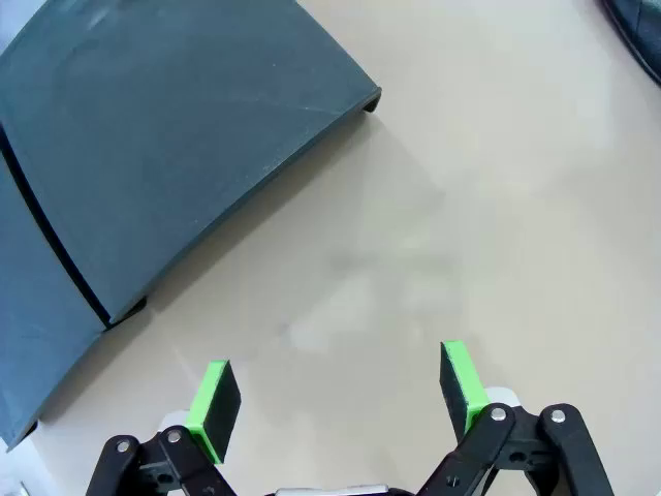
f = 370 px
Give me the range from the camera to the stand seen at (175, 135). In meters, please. The camera is 0.198 m from the stand seen at (175, 135).
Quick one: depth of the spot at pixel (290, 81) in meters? 0.195 m, roughly.
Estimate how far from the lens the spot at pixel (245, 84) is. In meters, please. Around 0.195 m.
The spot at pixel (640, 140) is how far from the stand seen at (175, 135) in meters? That's roughly 0.344 m.
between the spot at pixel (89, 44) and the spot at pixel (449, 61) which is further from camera Farther: the spot at pixel (449, 61)
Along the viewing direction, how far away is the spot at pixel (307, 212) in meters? Roughly 0.257 m from the viewpoint.
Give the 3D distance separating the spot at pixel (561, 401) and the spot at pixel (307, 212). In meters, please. ~0.225 m
